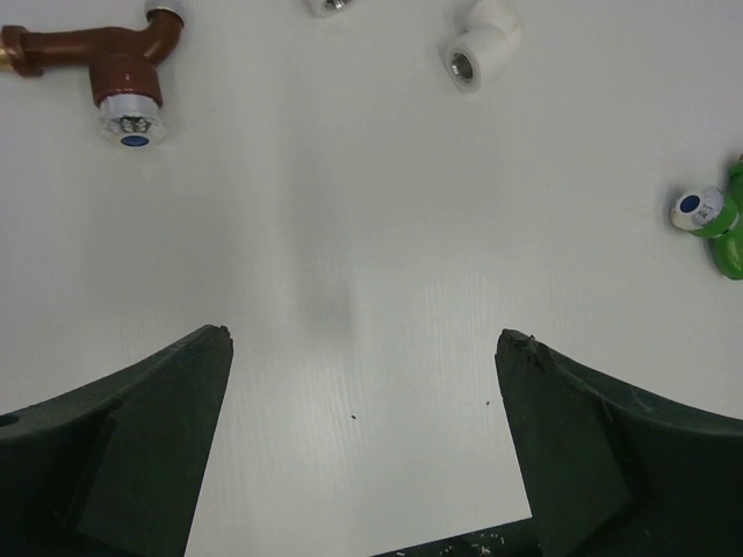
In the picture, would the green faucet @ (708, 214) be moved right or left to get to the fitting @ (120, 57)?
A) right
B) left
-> B
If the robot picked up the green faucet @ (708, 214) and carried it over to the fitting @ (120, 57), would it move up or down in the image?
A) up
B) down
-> A
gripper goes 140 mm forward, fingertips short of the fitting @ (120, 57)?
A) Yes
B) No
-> A
